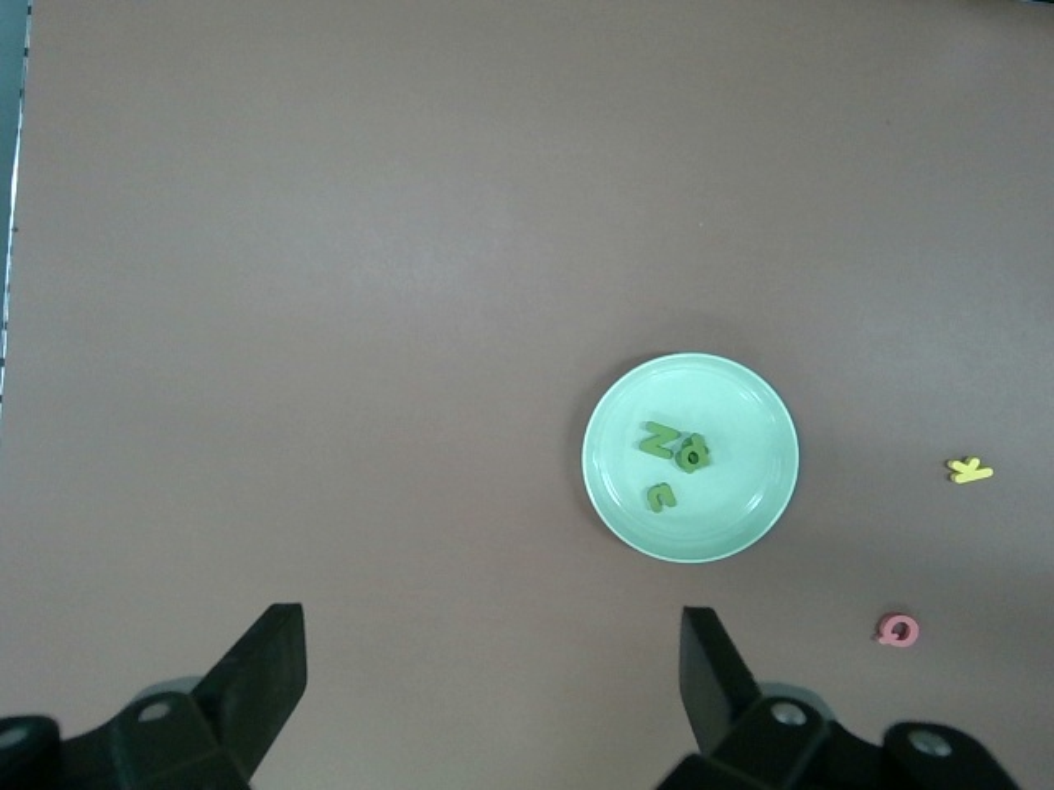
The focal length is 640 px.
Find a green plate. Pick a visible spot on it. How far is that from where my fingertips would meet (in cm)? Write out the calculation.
Where the fingertips would meet: at (492, 643), depth ≈ 16.4 cm
Green plate: at (708, 395), depth ≈ 61.1 cm
Ahead = object depth - fingertip depth = 61.1 - 16.4 = 44.7 cm
Right of the fingertips ≈ 17.9 cm
Down from the fingertips ≈ -6.8 cm
Straight-line distance = √(ahead² + right² + down²) = √(44.7² + 17.9² + (-6.8)²) = 48.6 cm
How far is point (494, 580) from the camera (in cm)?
65.6
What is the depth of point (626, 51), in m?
0.591
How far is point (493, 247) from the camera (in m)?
0.622
